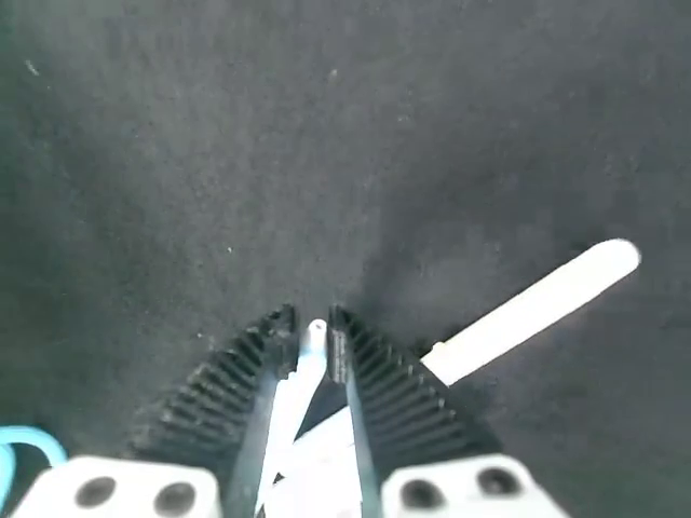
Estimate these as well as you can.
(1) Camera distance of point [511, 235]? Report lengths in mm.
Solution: ~147 millimeters
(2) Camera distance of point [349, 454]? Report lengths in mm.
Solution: ~179 millimeters
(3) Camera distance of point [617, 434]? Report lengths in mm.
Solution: ~177 millimeters
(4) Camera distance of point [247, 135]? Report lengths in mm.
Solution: ~139 millimeters
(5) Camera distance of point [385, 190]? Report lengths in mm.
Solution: ~144 millimeters
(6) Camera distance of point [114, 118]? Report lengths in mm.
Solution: ~139 millimeters
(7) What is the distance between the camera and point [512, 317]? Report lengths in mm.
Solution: ~155 millimeters
